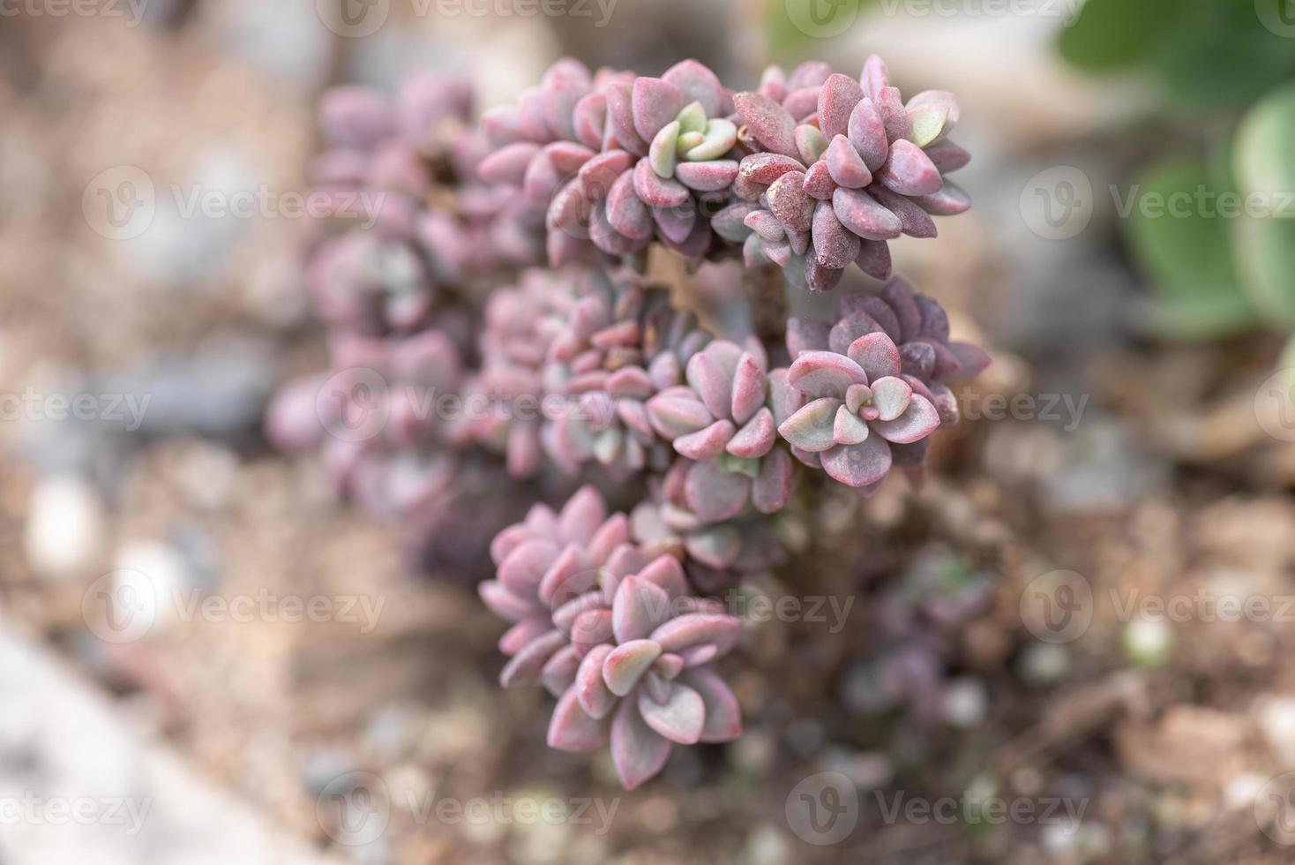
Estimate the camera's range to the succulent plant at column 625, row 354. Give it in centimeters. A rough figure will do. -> ~22cm
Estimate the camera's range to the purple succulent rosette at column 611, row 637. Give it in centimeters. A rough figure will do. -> ~21cm
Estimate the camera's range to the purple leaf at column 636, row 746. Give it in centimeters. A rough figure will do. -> ~21cm
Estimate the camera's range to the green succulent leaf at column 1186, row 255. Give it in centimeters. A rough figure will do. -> ~29cm
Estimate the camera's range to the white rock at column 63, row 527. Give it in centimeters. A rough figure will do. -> ~30cm
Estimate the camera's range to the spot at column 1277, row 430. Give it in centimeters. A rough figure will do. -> ~28cm
